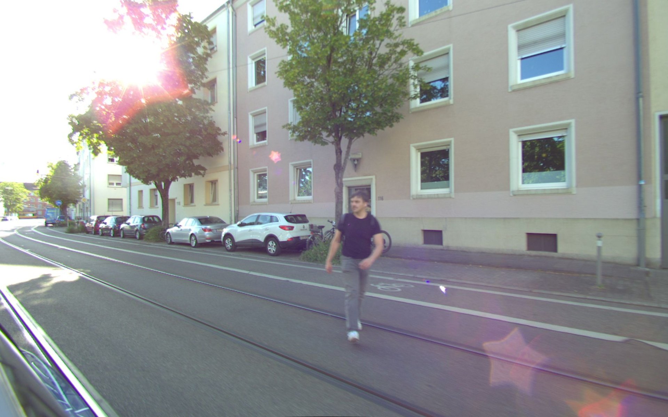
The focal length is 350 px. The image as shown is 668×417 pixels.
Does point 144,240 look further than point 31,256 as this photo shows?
Yes

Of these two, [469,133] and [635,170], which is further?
[469,133]

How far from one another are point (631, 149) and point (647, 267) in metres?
2.86

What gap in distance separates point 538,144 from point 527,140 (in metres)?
0.34

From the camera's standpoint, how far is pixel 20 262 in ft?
38.9

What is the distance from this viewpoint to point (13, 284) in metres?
7.84

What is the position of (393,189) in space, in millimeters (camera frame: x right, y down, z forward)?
(2495, -656, 13368)

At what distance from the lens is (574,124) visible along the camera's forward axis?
375 inches

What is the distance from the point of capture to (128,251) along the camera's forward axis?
1648 cm

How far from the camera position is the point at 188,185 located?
2438 cm

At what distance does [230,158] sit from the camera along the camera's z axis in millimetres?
20594

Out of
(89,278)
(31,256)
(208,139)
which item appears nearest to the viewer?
(89,278)

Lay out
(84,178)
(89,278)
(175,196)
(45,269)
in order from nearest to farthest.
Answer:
(89,278)
(45,269)
(175,196)
(84,178)

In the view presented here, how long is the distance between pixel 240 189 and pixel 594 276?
16866 mm

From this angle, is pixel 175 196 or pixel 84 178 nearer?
pixel 175 196

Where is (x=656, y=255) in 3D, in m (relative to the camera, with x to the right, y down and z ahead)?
(7.91, 1.15, 8.39)

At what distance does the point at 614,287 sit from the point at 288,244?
8.92 meters

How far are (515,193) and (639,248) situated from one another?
10.3 feet

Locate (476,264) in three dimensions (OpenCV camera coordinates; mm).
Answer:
(4098, 1548, 9615)

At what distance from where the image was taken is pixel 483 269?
30.6 ft

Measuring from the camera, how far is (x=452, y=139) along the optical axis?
11820 millimetres

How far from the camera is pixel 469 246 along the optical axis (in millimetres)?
11367

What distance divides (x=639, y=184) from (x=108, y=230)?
28436mm
